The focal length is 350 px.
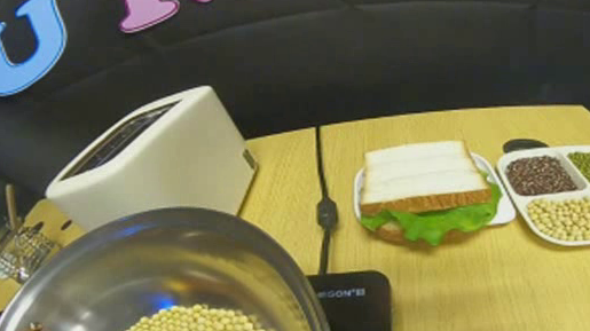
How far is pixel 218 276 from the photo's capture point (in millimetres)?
204

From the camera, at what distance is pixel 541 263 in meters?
0.196

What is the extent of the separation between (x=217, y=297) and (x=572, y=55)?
2.281 ft

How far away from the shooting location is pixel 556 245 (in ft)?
0.674

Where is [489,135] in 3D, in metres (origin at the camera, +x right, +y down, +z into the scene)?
(0.228, -0.055, 0.376)

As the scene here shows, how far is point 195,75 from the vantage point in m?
0.612

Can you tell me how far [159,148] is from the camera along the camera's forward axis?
27.7 centimetres

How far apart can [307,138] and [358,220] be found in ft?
0.706

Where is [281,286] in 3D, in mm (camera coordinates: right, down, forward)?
(-8, 65, 159)

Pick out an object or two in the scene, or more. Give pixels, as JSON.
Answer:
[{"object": "black induction cooktop", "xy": [353, 308]}]

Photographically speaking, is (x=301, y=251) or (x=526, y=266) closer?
(x=526, y=266)

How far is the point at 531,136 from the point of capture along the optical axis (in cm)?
35.5

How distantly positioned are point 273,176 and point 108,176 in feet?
0.713

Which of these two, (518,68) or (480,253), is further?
(518,68)

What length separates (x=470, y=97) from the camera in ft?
1.852

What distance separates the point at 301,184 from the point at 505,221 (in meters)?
0.215

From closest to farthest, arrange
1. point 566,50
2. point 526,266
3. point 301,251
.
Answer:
point 526,266, point 301,251, point 566,50

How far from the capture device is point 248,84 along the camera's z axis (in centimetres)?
61.2
